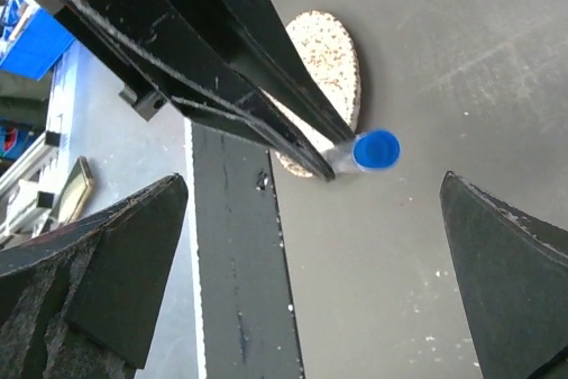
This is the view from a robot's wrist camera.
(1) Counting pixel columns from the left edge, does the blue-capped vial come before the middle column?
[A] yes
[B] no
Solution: [B] no
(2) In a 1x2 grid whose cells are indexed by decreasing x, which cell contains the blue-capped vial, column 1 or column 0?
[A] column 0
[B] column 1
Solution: [A] column 0
